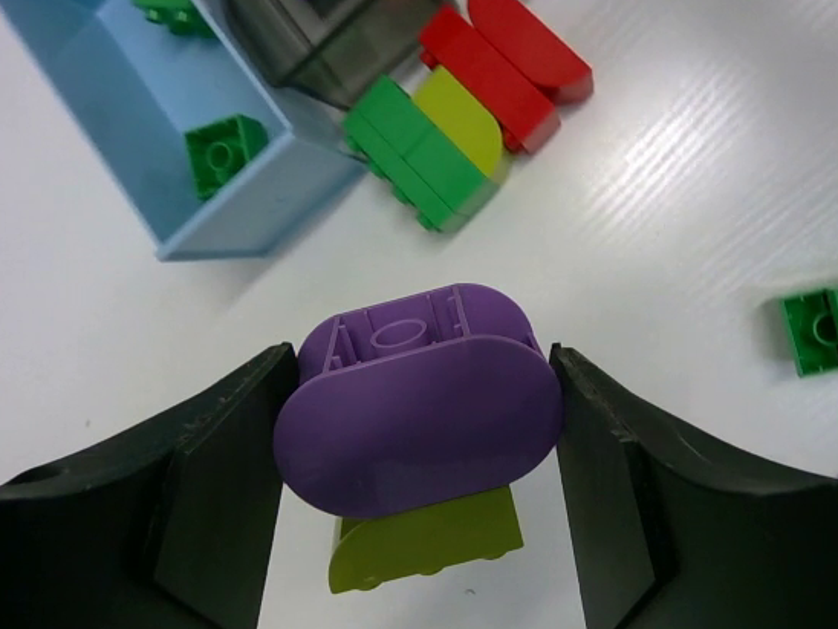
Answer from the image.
Question: Rejecting the object shown higher in the frame, which of the purple rounded lego @ 425,401 or the red lego @ 531,46 would be chosen?
A) the purple rounded lego
B) the red lego
Answer: A

Question: If the image is covered over from the top downward, is the purple rounded lego @ 425,401 hidden before the red lego @ 531,46?
A) no
B) yes
Answer: A

Question: With only the camera's flash as light, would the purple rounded lego @ 425,401 receive less flash light than the red lego @ 531,46?
A) no
B) yes
Answer: A

Question: Suppose a depth sensor's output is colored so far things are bright and near things are dark. Which of the red lego @ 531,46 or the purple rounded lego @ 425,401 shows up brighter?
A) the purple rounded lego
B) the red lego
Answer: B

Question: If the gripper is at the image centre, which way, left or right, must it move in the image to get away from the blue bin @ 136,84?
A) right
B) left
Answer: A

